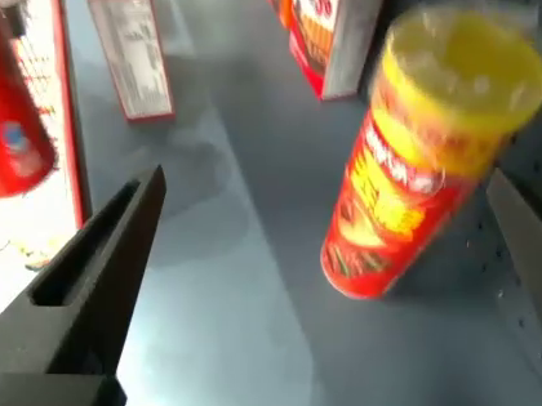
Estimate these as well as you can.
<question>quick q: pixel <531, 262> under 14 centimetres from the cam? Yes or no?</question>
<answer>yes</answer>
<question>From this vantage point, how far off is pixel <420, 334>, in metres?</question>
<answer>Somewhere near 0.324 metres.</answer>
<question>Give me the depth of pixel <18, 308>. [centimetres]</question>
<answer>7.8 centimetres from the camera.</answer>
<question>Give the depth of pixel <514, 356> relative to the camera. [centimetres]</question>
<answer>Roughly 31.6 centimetres.</answer>
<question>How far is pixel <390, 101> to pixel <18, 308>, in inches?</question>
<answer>6.4 inches or so.</answer>
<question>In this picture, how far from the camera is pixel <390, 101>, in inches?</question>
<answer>Approximately 7.4 inches.</answer>
